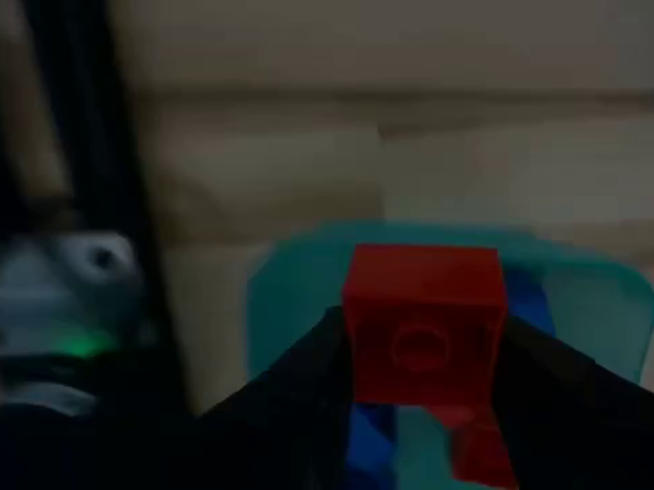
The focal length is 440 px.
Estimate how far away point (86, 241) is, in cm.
17.2
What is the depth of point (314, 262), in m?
0.142
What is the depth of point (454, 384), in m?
0.091
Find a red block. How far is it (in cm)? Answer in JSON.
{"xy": [424, 291], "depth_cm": 8.6}
